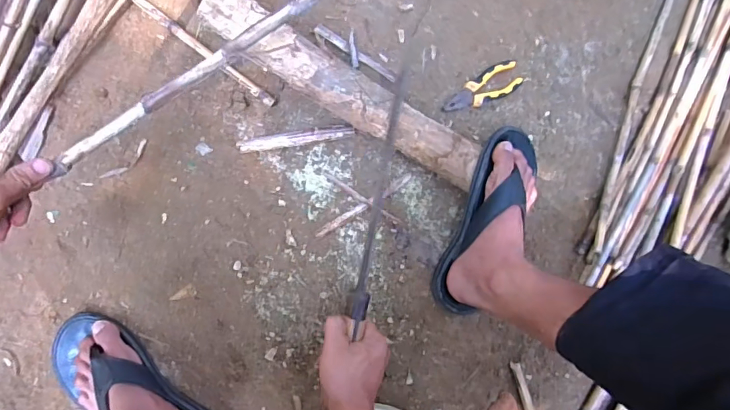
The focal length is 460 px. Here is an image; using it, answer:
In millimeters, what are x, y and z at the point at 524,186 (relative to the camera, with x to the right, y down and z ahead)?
(227, -27, 656)

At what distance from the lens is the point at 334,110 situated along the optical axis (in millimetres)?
633

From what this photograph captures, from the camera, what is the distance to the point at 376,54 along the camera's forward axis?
27.87 inches

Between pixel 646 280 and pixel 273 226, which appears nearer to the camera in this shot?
pixel 646 280

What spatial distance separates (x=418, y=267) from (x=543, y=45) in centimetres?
43.8

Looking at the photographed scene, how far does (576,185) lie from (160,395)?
703 mm

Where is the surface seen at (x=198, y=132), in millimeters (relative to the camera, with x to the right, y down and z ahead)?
(-247, -107, 681)

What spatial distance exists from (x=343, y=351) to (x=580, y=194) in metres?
0.501

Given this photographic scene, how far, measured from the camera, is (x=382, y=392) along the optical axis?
2.272 feet

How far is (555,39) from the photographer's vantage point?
0.787m

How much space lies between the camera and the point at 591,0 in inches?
30.99

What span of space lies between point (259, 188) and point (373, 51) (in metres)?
0.273

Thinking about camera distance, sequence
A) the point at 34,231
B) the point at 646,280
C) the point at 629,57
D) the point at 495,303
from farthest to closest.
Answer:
the point at 629,57
the point at 34,231
the point at 495,303
the point at 646,280

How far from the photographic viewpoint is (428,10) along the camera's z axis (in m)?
0.739

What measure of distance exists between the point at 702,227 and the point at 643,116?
0.214 metres

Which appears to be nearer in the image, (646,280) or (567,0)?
(646,280)

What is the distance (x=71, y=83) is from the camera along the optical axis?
2.196 feet

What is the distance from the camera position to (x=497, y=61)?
0.773 meters

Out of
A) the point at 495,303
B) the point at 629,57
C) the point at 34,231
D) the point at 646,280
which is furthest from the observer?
the point at 629,57

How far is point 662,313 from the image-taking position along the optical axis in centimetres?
42.2

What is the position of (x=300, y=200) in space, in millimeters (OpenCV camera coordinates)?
(-97, -6, 696)

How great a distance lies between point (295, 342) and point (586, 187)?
21.14 inches

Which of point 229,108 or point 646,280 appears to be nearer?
point 646,280
